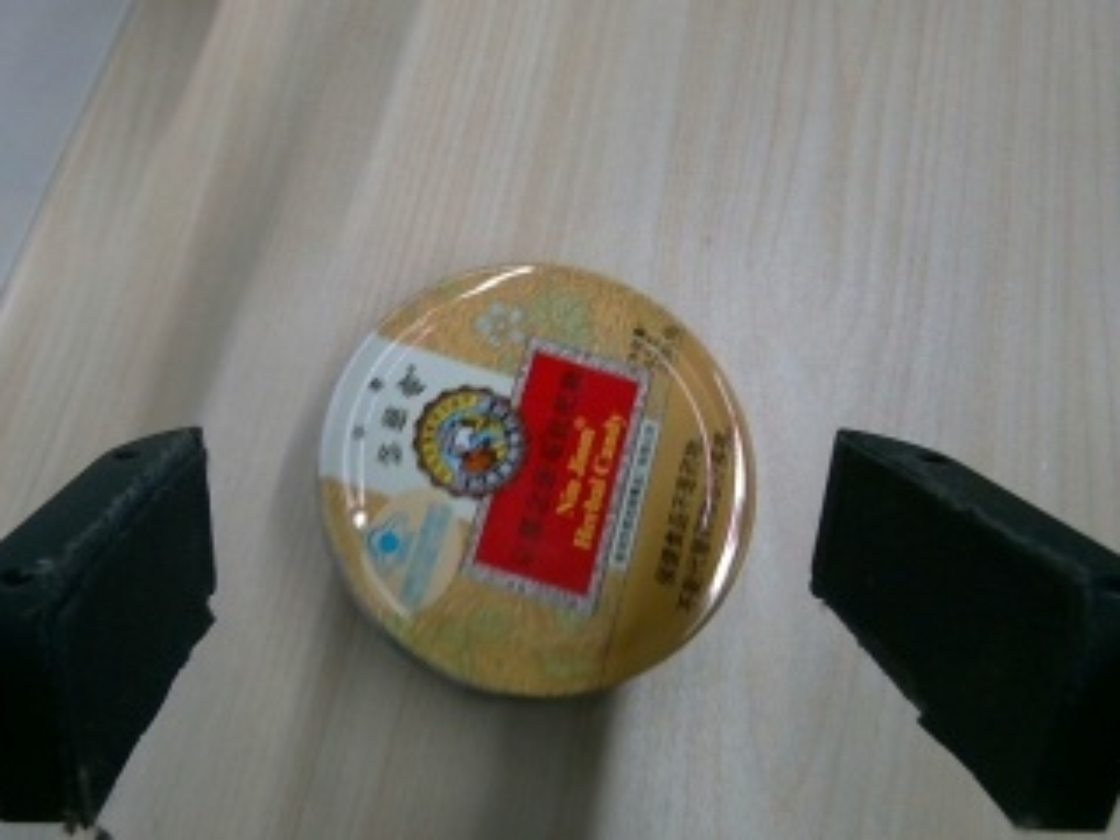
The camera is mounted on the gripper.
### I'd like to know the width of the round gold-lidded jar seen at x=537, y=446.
6.9 centimeters

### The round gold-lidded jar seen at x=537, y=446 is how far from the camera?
12.2 centimeters

